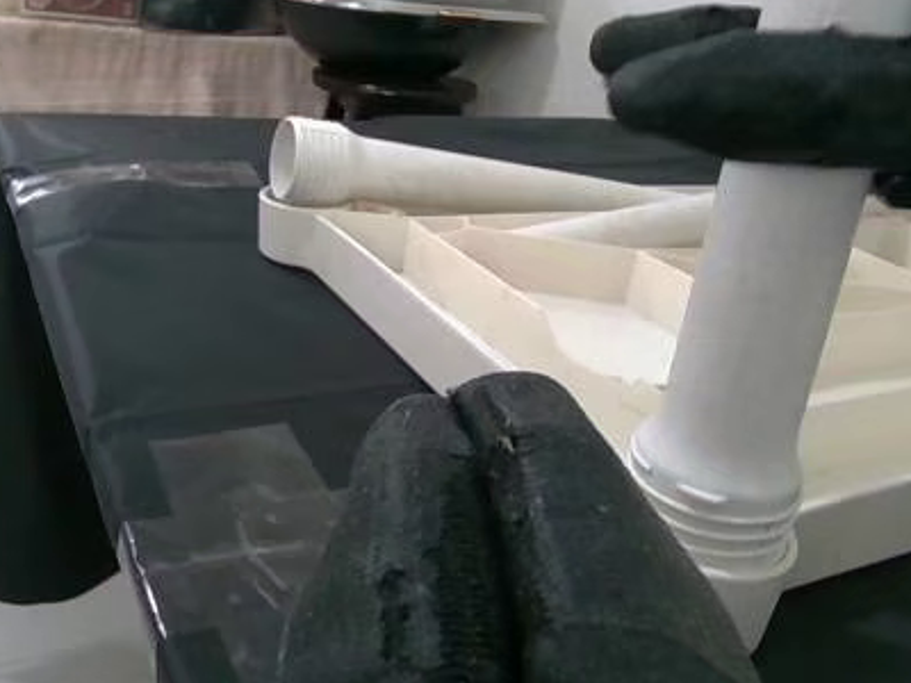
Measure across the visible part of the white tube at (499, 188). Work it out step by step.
Physical size: about 22.7 cm
Endpoints: (273, 158), (625, 205)
Size in the image = sqrt((625 - 273)^2 + (205 - 158)^2) = 355 px
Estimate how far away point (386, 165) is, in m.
0.55
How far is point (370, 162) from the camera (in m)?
0.54
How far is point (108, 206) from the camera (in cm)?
59.5
